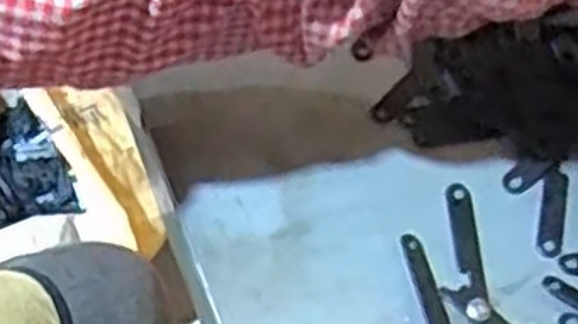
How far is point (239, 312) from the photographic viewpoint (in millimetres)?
326

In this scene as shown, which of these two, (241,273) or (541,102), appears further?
(541,102)

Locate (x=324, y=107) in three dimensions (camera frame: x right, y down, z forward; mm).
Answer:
(13, -20, 372)

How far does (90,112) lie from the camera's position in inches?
44.19

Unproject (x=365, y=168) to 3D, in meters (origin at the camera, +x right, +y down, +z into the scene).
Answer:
(0.027, 0.003, 0.359)

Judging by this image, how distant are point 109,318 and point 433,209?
0.333 m

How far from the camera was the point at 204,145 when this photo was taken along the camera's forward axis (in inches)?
14.22

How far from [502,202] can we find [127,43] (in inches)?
6.05

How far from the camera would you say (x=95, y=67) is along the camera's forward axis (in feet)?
0.931

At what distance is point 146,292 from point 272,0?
42.1cm

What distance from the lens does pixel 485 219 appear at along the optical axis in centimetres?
35.5

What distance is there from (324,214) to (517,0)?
10.6cm

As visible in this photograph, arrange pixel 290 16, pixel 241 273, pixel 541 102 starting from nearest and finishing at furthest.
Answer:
pixel 290 16 < pixel 241 273 < pixel 541 102

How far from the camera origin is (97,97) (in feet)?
3.721

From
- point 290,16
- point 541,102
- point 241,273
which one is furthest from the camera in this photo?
point 541,102

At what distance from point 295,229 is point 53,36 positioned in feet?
0.396

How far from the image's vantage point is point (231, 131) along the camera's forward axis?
36.4 cm

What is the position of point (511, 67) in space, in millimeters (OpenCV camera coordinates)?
(80, -34, 376)

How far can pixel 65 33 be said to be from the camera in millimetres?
261

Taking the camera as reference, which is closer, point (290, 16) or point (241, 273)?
point (290, 16)

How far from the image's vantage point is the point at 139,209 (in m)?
1.080

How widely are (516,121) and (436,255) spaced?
0.202 ft
